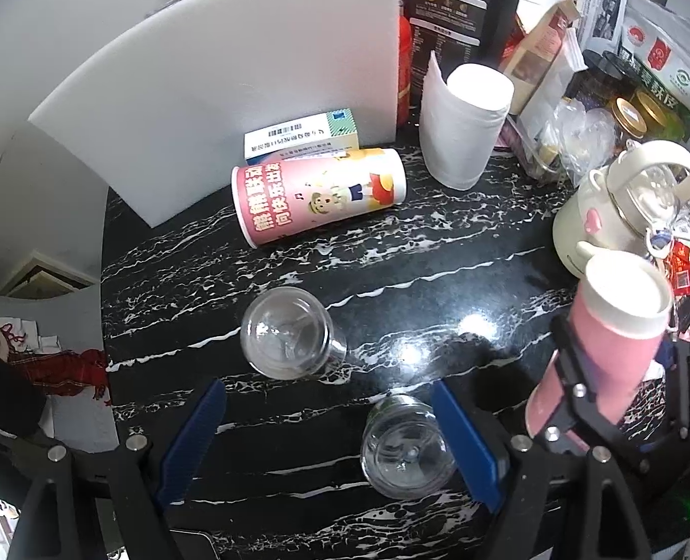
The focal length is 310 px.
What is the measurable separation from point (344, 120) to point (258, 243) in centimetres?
16.2

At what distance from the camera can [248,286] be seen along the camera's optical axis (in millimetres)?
337

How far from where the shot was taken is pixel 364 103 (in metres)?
0.303

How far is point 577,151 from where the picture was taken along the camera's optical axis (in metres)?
0.233

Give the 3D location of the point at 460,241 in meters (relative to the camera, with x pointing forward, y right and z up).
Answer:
(0.327, 0.128, 0.044)

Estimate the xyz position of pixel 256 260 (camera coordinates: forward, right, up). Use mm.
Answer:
(345, -102, 22)

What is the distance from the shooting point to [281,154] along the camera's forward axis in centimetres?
30.6

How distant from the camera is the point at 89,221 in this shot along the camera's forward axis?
2.035 ft

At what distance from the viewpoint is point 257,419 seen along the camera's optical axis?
0.292 meters

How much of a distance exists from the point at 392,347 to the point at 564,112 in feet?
0.999

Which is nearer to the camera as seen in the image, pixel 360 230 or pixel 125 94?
pixel 125 94

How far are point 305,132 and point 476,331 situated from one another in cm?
27.4

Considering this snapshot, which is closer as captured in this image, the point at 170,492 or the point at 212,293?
the point at 170,492

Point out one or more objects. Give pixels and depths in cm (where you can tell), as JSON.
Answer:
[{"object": "paper roll", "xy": [467, 125], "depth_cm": 24.6}, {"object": "cream kettle", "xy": [618, 206]}, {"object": "black marble table", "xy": [437, 281], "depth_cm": 31.7}, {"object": "small clear glass cup", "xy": [403, 451]}, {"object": "white board", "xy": [215, 100], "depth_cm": 25.2}]

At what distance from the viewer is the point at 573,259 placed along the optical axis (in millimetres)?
268

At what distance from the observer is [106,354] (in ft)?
1.088

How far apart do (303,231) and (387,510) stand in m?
0.322

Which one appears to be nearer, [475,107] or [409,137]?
[475,107]
